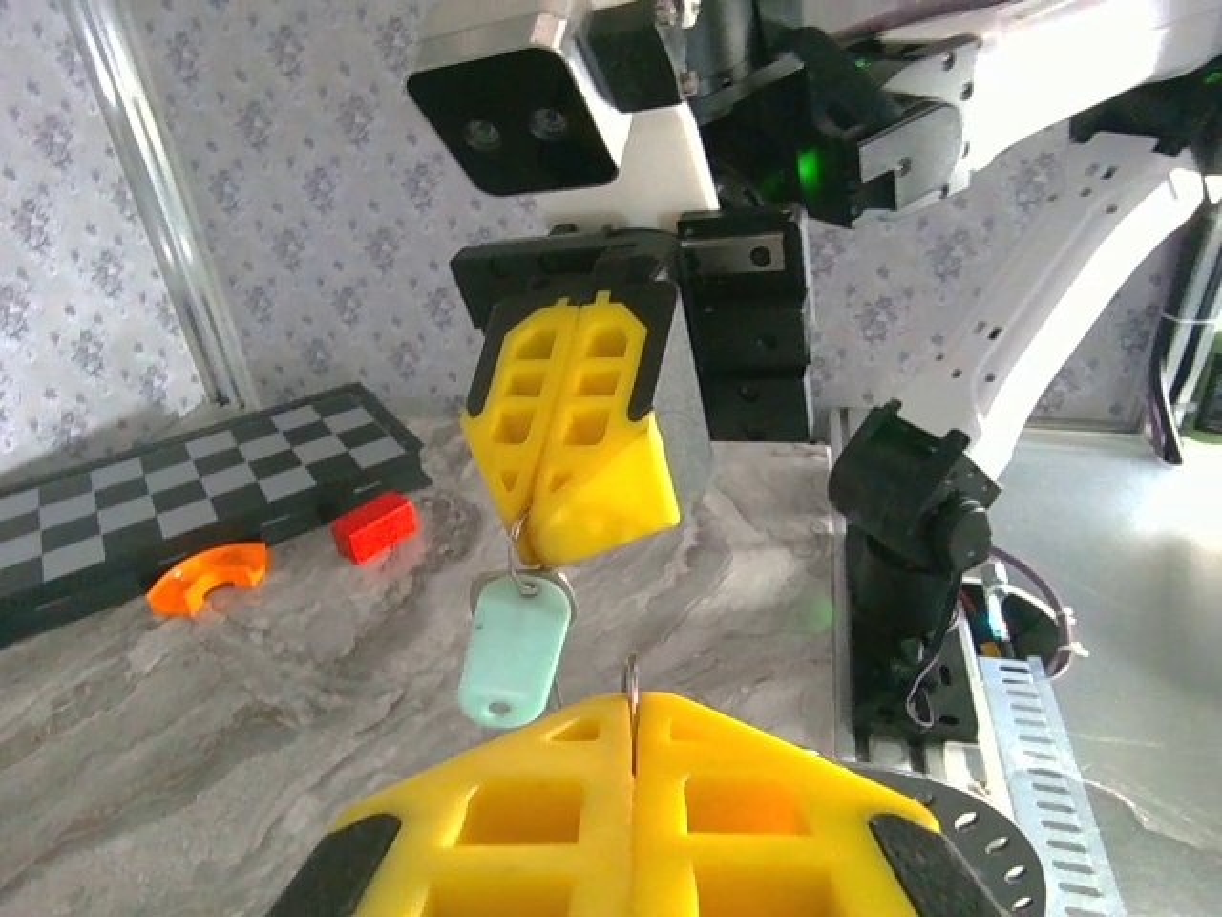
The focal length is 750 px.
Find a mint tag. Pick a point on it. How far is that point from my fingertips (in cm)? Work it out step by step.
Where the fingertips would meet: pixel (630, 741), depth ≈ 9.3 cm
Mint tag: pixel (518, 652), depth ≈ 16.6 cm
Ahead = object depth - fingertip depth = 16.6 - 9.3 = 7.3 cm
Right of the fingertips ≈ -2.4 cm
Down from the fingertips ≈ 0.8 cm
Total distance = sqrt(ahead^2 + right^2 + down^2) = sqrt(7.3^2 + (-2.4)^2 + 0.8^2) = 7.7 cm
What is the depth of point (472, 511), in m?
0.656
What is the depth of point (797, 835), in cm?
6.6
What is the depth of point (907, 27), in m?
0.314
